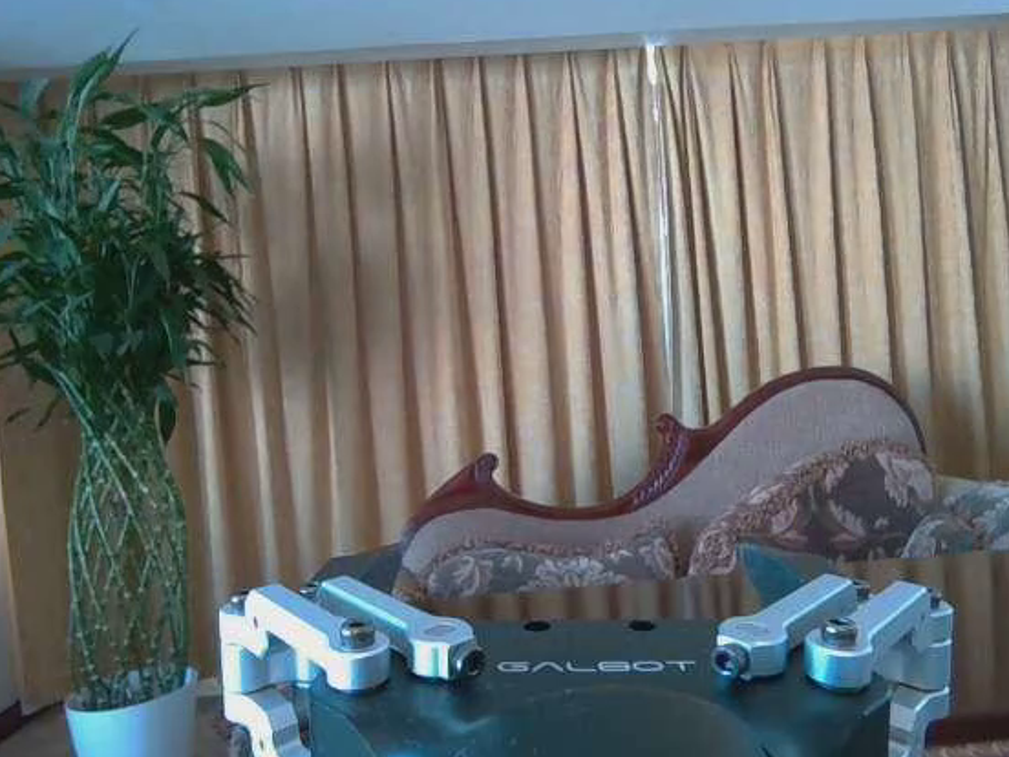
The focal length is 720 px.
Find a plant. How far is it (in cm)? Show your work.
Position in the image: (105, 289)
Endpoints: (99, 53), (99, 708)
Apparent span = 708 - 53 = 655 px
Real span ≈ 172.6 cm
Depth = focal length × real span / apparent span = 720 × 172.6 / 655 = 189.7 cm
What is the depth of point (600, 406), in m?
2.763
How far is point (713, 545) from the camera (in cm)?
193.5
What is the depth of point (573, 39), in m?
2.647
